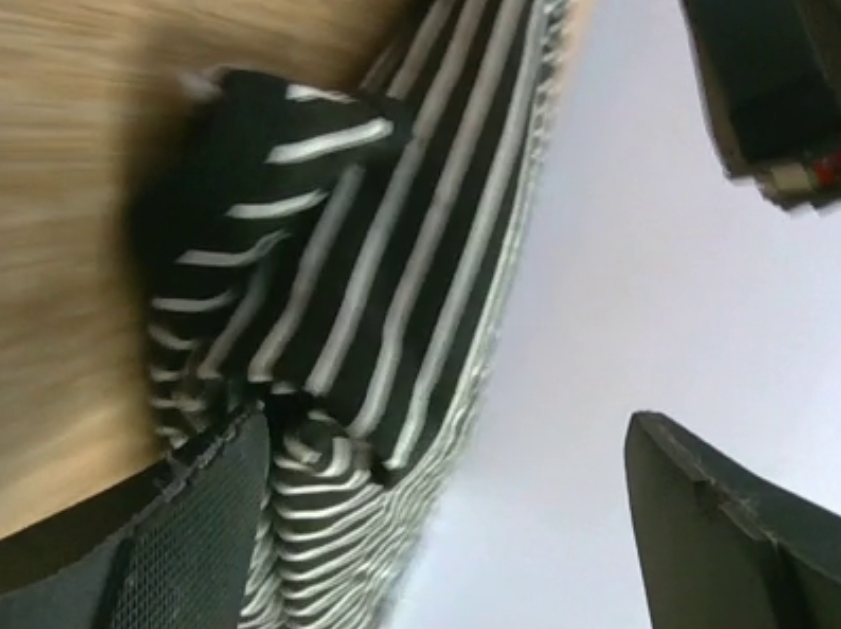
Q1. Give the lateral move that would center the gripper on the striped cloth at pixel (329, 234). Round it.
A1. 2cm to the left

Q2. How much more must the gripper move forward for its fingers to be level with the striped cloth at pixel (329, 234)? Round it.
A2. 3cm

